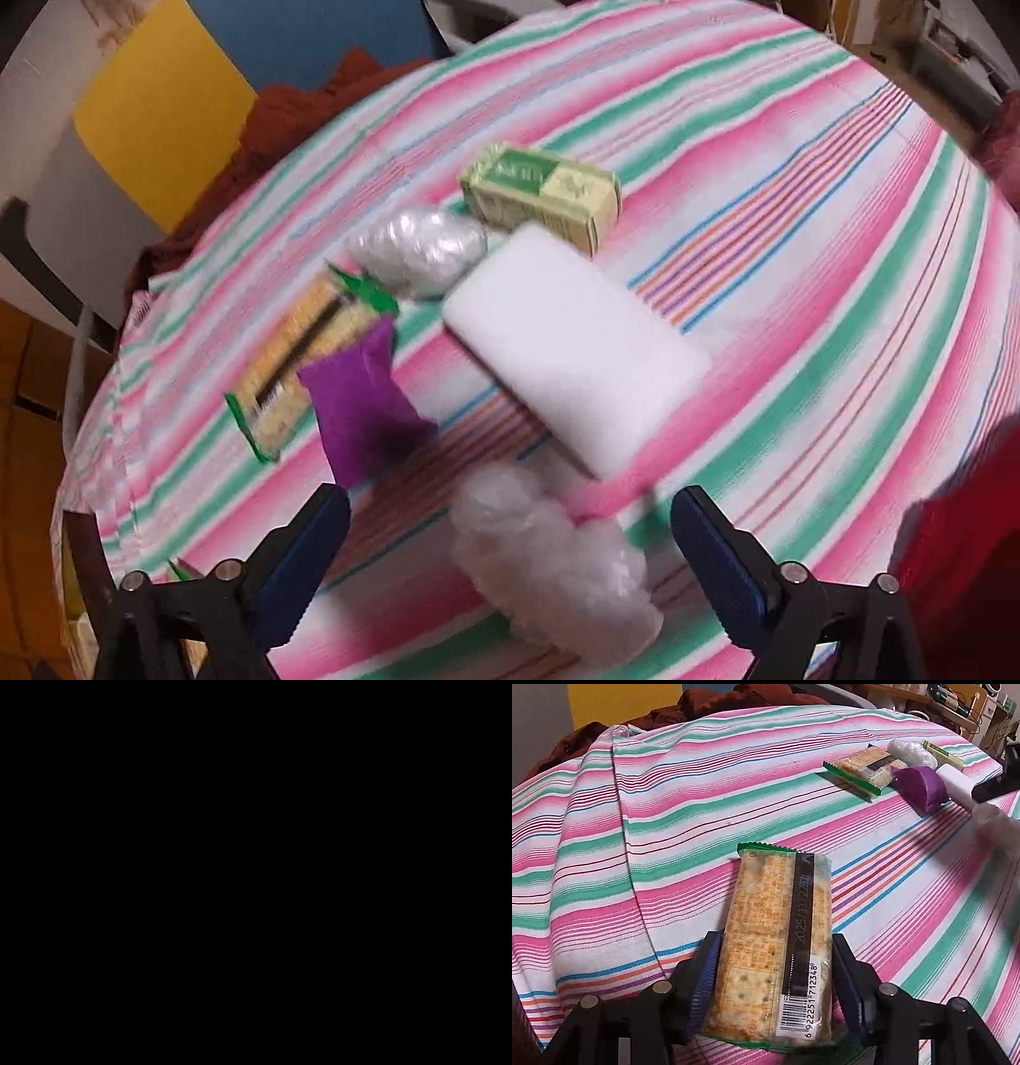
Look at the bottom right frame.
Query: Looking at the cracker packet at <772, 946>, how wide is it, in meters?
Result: 0.047
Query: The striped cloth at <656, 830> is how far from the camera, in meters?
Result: 0.166
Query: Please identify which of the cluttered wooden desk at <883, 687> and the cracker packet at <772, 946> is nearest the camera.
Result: cracker packet
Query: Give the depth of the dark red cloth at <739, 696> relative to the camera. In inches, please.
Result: 15.1
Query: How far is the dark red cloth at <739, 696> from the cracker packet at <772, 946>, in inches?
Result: 17.7
